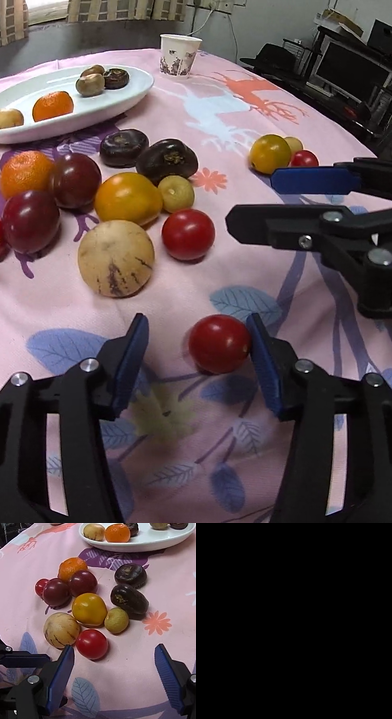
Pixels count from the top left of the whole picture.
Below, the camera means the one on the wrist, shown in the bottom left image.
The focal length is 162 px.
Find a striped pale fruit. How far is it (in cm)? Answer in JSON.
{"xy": [61, 630], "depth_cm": 16.1}
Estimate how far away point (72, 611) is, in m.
0.181
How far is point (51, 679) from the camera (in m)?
0.077
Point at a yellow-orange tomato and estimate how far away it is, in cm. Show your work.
Position in the image: (89, 608)
Edge pixels: (73, 601), (105, 617)
Span in the image = √((105 - 73)² + (617 - 601)²) = 36 px
True span ≈ 4.1 cm
Distance = focal length · true span / span in the image = 162 · 4.1 / 36 = 18.4 cm
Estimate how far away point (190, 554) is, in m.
0.250
